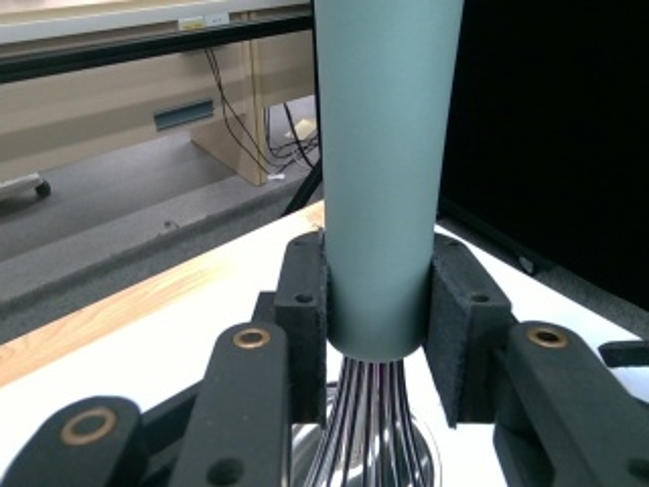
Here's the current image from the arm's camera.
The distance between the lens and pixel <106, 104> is 1332 millimetres.
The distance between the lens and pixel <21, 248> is 1542 millimetres.
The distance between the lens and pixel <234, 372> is 62 millimetres.
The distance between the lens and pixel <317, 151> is 2059 millimetres.
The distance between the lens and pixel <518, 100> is 964 millimetres.
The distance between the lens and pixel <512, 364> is 69 millimetres.
